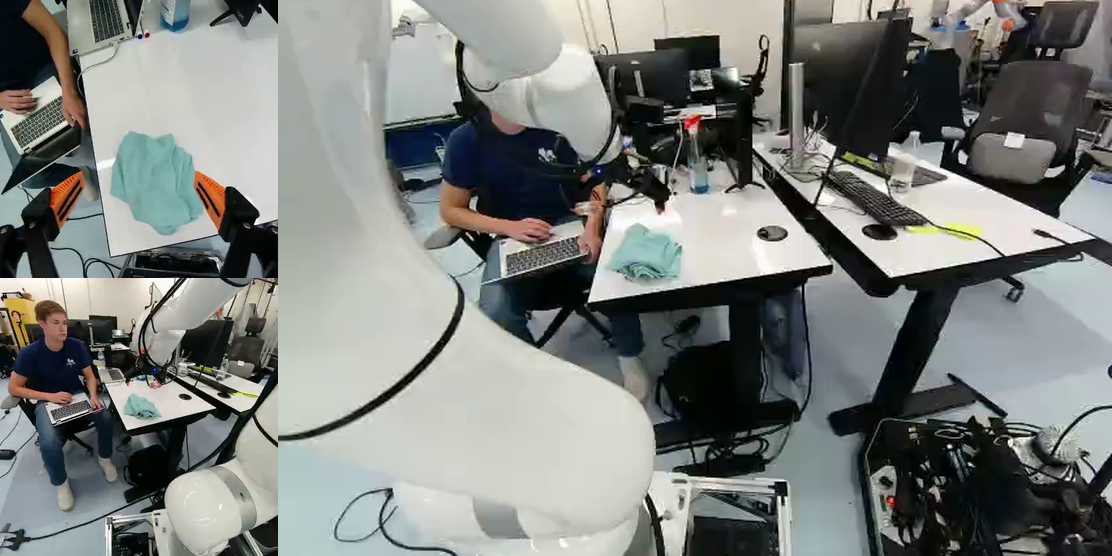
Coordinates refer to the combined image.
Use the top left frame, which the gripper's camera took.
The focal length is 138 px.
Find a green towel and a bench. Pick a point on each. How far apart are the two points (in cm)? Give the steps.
Green towel: at (156, 182), depth ≈ 27.2 cm
Bench: at (223, 104), depth ≈ 33.9 cm
Gap in the image plane ≈ 24.6 cm
Depth gap = 33.9 - 27.2 = 6.7 cm
Distance = √(gap in the image plane² + depth gap²) = √(24.6² + 6.7²) = 25.5 cm
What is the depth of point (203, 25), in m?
0.413
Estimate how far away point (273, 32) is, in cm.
36.3
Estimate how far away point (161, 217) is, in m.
0.252
